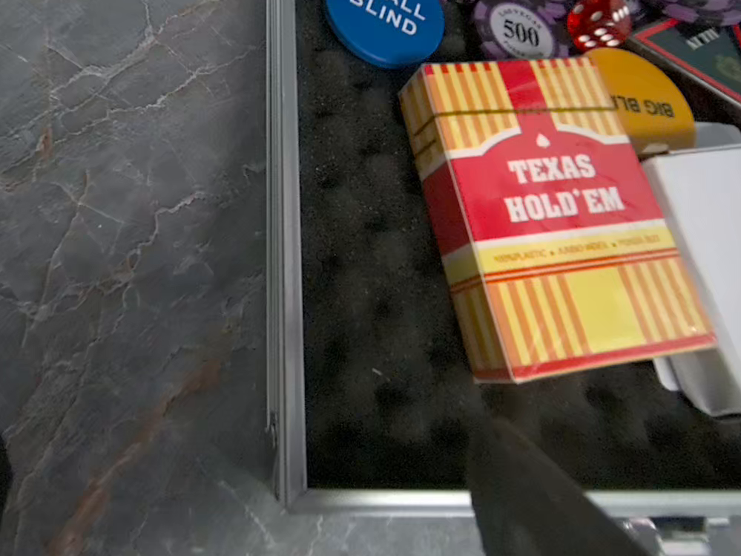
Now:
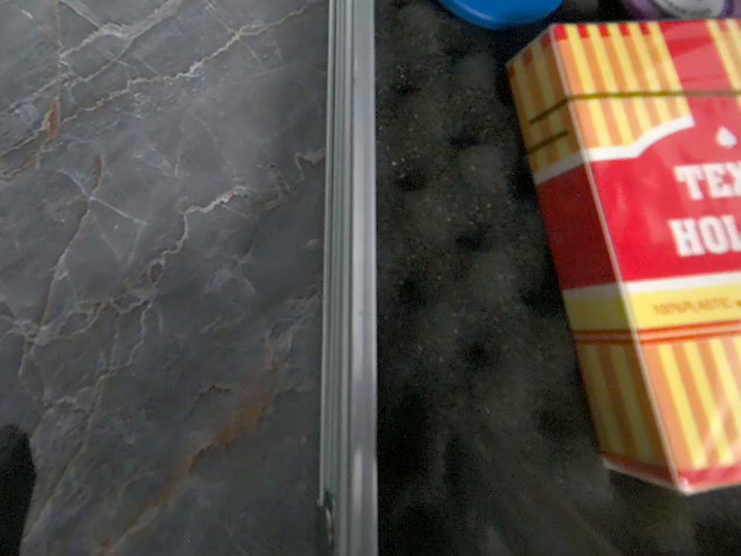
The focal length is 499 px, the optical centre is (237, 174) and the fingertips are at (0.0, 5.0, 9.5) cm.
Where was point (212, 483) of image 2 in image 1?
[182, 422]
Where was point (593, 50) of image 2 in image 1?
[451, 81]
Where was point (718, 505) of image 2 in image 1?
[556, 408]
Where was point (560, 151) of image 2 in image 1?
[432, 154]
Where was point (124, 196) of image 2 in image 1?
[106, 201]
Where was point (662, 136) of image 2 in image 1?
[499, 140]
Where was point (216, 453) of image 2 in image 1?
[185, 398]
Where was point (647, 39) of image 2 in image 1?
[488, 73]
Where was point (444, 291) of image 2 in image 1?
[356, 262]
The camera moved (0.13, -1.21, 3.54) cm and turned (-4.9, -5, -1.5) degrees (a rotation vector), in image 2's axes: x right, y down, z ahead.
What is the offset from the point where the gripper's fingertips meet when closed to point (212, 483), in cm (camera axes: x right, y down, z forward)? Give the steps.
Match in image 1: (182, 422)
Lens distortion: small
With the camera's turn undone = (182, 422) rotated by (4.9, 5, 1.5) degrees = (221, 369)
Parallax in y = 369 - 483 = -114 px
Pixels from centre = 369 - 174 = 195 px
Depth = (focal length * move down - pixels from centre * move ahead) / parallax = (499 * (-1.21) - 195 * 3.54) / (-114) = (-603.79 - 690.3) / (-114) = -1294.09 / (-114) = 11.4 cm
Right of the camera: about -0.6 cm
Down from the camera: about 6.7 cm
Offset = (right, down, depth) - fingertips = (-0.6, 6.7, 11.4) - (0.0, 5.0, 9.5) = (-0.6, 1.7, 1.9) cm
If I closed now, would that point be between the fingertips? no
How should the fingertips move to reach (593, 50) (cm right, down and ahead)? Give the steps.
Match in image 1: (451, 81)
Lens distortion: small
With the camera's turn undone = (451, 81) rotated by (4.9, 5, 1.5) degrees = (513, 38)
Parallax in x = 513 - 593 = -80 px
Pixels from centre = 513 - 237 = 276 px
Depth = (focal length * move right - pixels from centre * move ahead) / parallax = (499 * 0.13 - 276 * 3.54) / (-80) = (64.87 - 977.04) / (-80) = -912.17 / (-80) = 11.4 cm
Right of the camera = (x - centre x) * depth / focal length = (593 - 237) * 11.4 / 499 = 8.1 cm
Down from the camera = (y - centre y) * depth / focal length = (50 - 174) * 11.4 / 499 = -2.8 cm
Offset = (right, down, depth) - fingertips = (8.1, -2.8, 11.4) - (0.0, 5.0, 9.5) = (8.1, -7.8, 1.9) cm
If I closed now, would that point be between the fingertips? no
